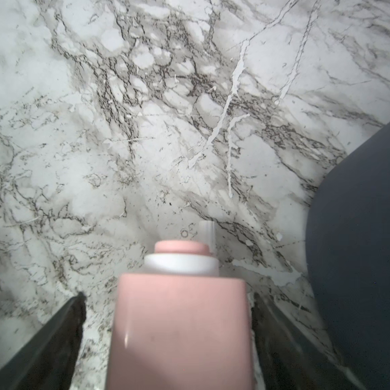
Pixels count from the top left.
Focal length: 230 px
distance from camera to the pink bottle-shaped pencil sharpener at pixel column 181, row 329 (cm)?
7.7 centimetres.
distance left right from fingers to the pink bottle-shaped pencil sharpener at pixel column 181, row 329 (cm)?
Right: 0.4 centimetres.
